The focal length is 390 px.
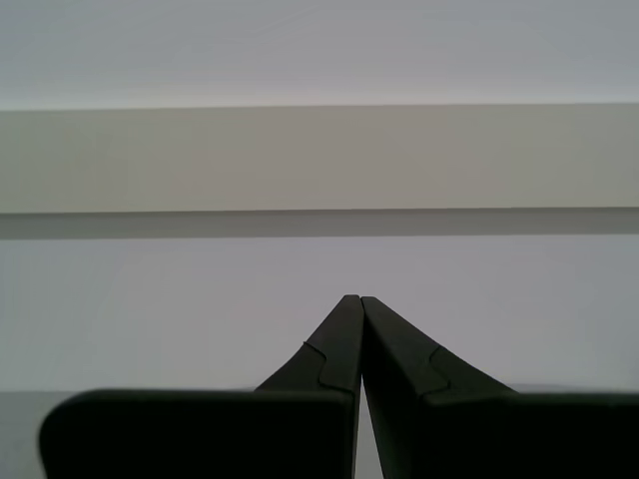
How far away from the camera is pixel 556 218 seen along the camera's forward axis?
19.32 inches

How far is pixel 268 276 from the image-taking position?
19.98 inches

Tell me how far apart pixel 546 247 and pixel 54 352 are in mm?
695

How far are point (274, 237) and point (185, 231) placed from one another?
11.3 cm

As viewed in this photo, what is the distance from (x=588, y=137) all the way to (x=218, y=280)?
48.1 centimetres

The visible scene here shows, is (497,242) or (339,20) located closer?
(339,20)

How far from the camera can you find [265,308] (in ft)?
1.693

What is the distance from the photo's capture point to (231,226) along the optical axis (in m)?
0.487

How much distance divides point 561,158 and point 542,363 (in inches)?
11.85

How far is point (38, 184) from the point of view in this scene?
1.458ft

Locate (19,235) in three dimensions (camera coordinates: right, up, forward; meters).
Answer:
(-0.392, 0.009, 0.488)

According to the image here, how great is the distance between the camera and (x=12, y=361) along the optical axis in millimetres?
545

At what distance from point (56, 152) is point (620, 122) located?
640mm

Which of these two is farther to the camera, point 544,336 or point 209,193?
point 544,336

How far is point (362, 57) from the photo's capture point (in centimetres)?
40.8

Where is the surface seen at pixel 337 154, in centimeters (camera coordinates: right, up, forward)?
(1.4, 10.0, 43.8)

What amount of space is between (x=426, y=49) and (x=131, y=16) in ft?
1.022

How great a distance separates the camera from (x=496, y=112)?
424mm

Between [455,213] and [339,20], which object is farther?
[455,213]

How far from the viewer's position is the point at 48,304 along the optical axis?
519 mm

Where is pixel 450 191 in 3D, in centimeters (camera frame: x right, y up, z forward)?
(14.9, 6.1, 45.9)
